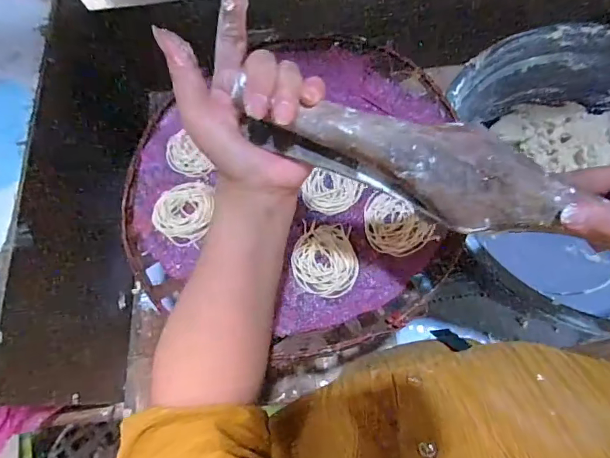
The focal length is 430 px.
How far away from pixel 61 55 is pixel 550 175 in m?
0.57

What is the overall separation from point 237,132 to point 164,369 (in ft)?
0.58

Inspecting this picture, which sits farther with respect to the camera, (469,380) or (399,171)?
(469,380)

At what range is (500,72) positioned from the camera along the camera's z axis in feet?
1.92

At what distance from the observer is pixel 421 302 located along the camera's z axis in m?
0.42

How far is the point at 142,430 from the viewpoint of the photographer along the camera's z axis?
0.31m

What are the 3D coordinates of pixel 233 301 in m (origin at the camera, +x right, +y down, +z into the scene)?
(-0.049, 0.051, 0.313)

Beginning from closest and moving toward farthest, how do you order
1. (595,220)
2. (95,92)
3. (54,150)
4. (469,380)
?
1. (595,220)
2. (469,380)
3. (54,150)
4. (95,92)

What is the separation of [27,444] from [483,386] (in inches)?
58.77

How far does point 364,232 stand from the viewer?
45.3 cm

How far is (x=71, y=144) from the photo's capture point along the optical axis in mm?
558

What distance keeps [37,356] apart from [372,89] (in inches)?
18.52

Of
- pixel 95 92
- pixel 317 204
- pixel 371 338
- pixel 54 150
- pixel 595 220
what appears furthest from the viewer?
pixel 95 92

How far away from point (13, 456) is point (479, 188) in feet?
5.09

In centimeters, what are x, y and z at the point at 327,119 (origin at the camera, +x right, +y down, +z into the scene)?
(1.5, -6.8, 27.2)

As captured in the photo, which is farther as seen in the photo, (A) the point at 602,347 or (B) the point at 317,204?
(A) the point at 602,347

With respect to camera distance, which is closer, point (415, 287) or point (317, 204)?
point (415, 287)

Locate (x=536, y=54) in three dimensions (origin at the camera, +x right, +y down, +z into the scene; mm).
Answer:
(327, -245, 581)

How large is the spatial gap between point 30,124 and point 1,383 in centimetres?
27.4

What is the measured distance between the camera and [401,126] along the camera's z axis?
27.1 centimetres

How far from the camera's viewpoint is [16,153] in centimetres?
51.1

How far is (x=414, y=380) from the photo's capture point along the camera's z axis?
1.039 ft

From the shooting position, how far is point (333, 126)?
0.27 meters
